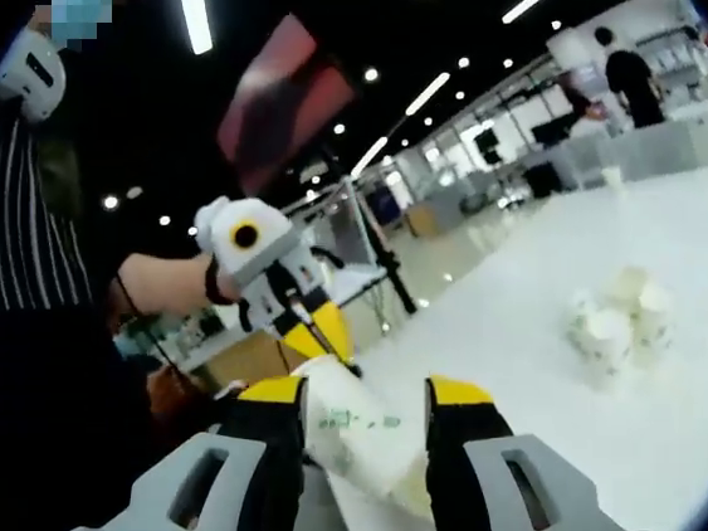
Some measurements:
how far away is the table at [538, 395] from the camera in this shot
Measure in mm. around 245 mm
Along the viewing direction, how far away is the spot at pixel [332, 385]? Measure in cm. around 13.4 cm
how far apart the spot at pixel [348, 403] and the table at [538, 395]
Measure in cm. around 27.8 cm
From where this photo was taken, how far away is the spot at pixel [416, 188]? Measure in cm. around 527.0 cm
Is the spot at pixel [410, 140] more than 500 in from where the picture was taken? no
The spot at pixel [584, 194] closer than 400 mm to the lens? no
